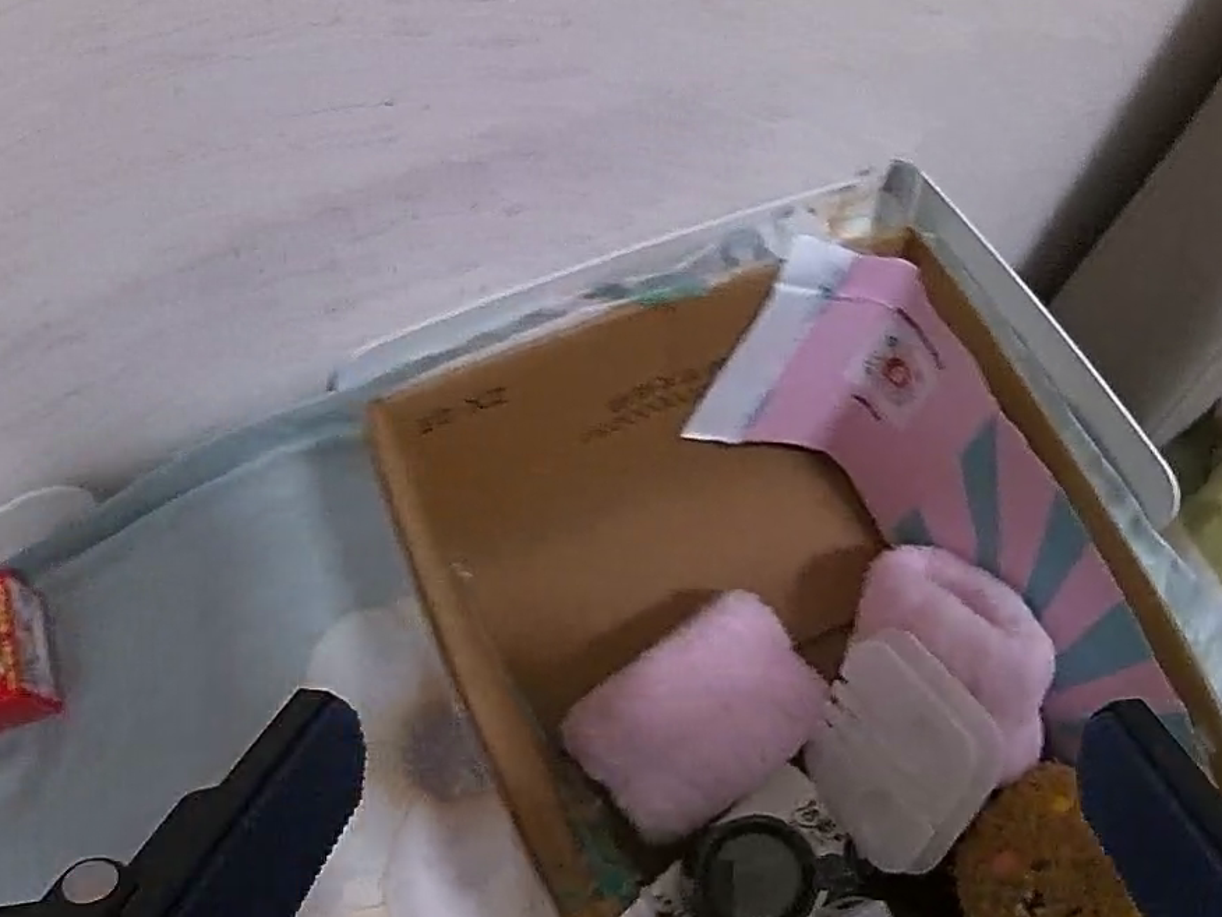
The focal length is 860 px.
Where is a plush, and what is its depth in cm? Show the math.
Position in the image: (688, 729)
Edge pixels: (606, 789), (794, 652)
Size in pixels = sqrt((794 - 606)^2 + (789 - 652)^2) = 233 px
True size ≈ 7.7 cm
Distance = focal length * true size / size in pixels = 860 * 7.7 / 233 = 28.4 cm
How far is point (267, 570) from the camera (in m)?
0.309
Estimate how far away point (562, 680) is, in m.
0.306
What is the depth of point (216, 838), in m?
0.075
